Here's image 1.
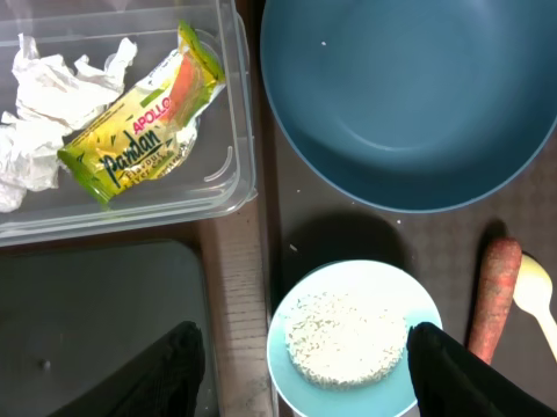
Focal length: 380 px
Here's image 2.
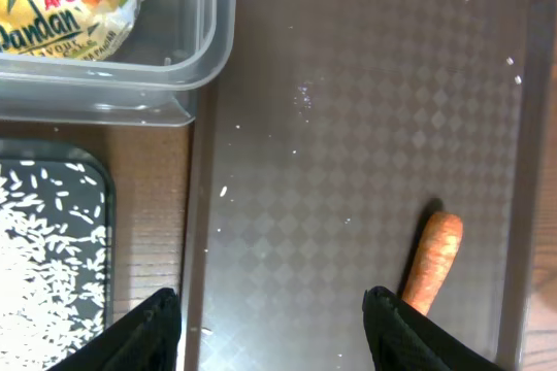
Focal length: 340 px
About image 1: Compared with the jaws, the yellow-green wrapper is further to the left in the image.
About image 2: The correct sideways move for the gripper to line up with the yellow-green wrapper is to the left.
